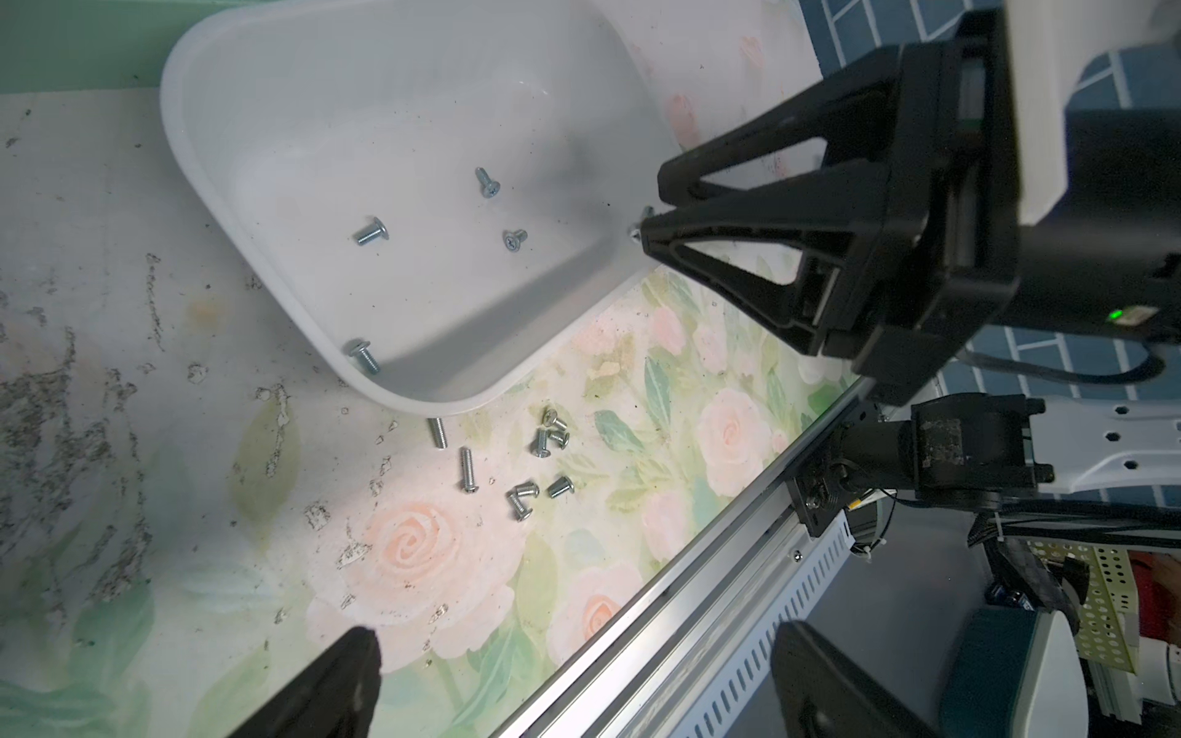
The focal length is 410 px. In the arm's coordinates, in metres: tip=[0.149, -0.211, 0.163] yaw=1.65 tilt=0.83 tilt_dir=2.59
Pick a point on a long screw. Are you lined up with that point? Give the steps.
Long screw: pixel (465, 470)
Going straight down, the gripper lands at: (424, 533)
Offset right in the picture ≈ 0.021 m
Offset up in the picture ≈ 0.031 m
Picture right, in the arm's axes = (cos(yaw), sin(yaw)) = (cos(1.65), sin(1.65)) = (-0.079, 0.997)
Picture up, in the arm's axes = (-sin(yaw), cos(yaw)) = (-0.997, -0.079)
Move = offset right × picture right + offset up × picture up = 0.021 × (-0.079, 0.997) + 0.031 × (-0.997, -0.079) = (-0.033, 0.018) m
Target = tip + move = (0.149, -0.211) + (-0.033, 0.018) = (0.116, -0.193) m
Distance to move = √((-0.033)² + 0.018²) = 0.038 m
Lined up (within 0.02 m)? 0.038 ≥ 0.02, so no
